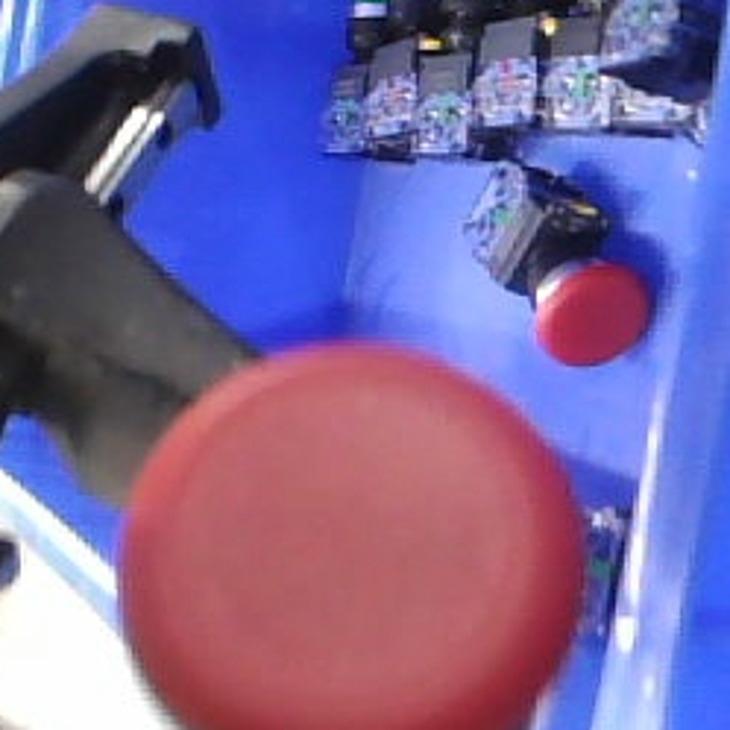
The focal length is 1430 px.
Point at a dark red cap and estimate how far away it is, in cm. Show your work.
Location: (353, 561)
Endpoints: (182, 723), (525, 426)
Apparent size = √((525 − 182)² + (723 − 426)²) = 454 px
Physical size ≈ 3.3 cm
Depth = focal length × physical size / apparent size = 1430 × 3.3 / 454 = 10.4 cm
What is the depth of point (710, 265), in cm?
19.8
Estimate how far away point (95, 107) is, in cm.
20.4
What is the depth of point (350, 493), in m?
0.106
